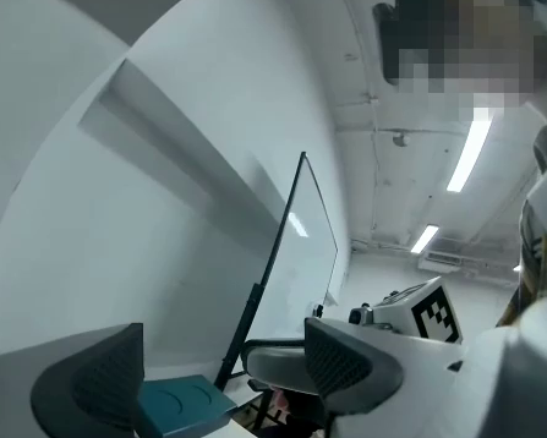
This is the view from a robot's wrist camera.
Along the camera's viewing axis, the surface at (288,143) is 1034 mm out.
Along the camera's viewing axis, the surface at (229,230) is 843 mm out.
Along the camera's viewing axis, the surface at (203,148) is 553 mm out.
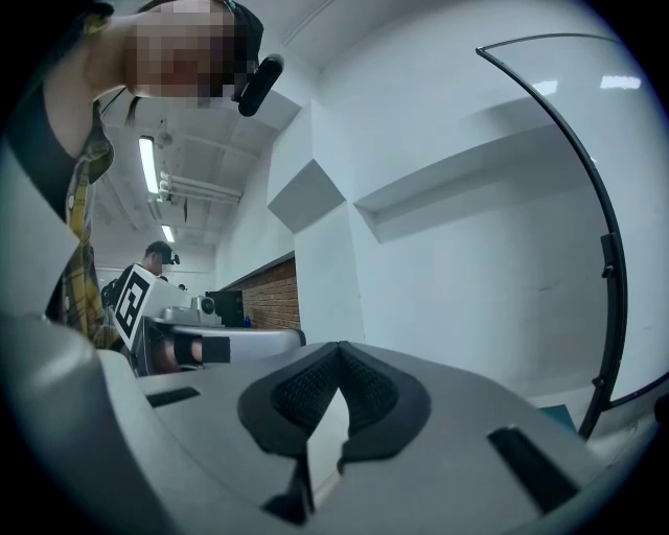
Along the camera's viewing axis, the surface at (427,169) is 422 mm out.
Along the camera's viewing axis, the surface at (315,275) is 698 mm out.
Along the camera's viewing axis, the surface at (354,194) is 602 mm out.
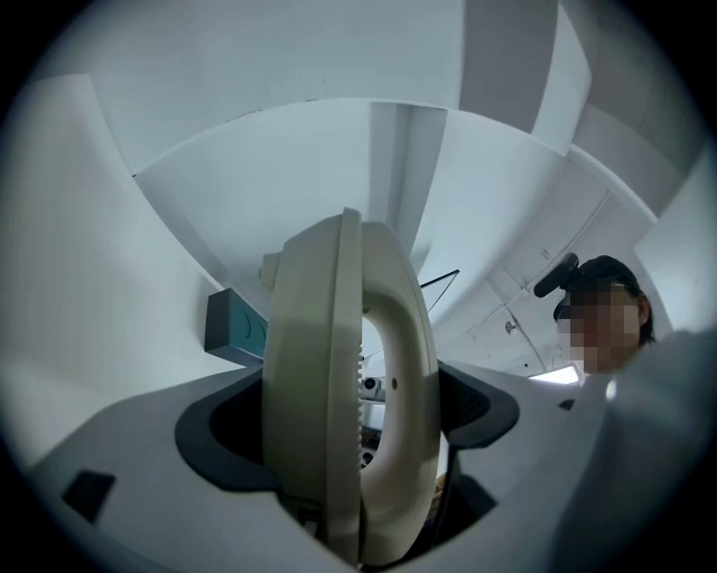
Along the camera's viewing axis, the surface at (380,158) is 500 mm out.
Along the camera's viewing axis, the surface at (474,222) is 775 mm out.
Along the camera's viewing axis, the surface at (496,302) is 1997 mm out.
